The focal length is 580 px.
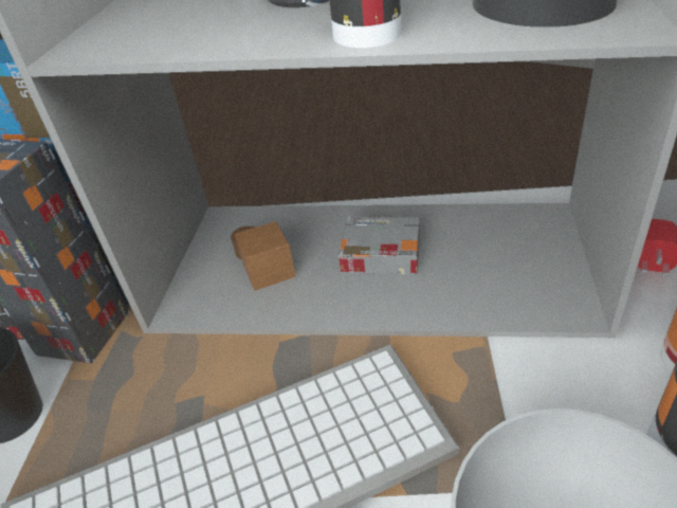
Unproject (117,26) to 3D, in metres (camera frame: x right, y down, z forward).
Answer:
(-0.189, -0.195, 0.515)

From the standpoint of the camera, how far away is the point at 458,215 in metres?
0.74

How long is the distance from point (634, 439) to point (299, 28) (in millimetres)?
415

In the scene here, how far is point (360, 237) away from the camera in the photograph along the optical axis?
2.232 feet

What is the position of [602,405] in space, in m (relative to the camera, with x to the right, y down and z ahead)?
(0.240, 0.138, 0.515)

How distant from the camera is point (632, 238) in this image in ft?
1.64

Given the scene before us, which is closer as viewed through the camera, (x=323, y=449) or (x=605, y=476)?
(x=605, y=476)

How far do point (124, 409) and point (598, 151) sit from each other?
0.55 m

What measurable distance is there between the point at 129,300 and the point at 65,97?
0.690 ft

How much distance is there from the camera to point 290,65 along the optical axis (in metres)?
0.43

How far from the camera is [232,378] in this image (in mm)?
586

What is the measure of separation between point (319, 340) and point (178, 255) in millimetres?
221

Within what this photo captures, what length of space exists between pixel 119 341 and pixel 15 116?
0.801 ft

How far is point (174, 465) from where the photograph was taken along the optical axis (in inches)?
19.70

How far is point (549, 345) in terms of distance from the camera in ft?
1.88

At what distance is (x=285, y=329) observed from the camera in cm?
61.9

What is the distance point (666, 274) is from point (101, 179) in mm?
588

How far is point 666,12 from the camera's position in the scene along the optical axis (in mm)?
422

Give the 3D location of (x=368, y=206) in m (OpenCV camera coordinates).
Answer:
(0.040, -0.063, 0.773)
